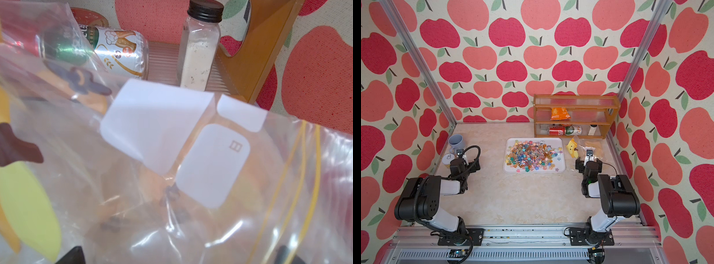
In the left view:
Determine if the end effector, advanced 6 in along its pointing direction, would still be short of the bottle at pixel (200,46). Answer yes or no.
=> yes
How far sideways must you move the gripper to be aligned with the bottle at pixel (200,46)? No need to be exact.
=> right by 3 cm
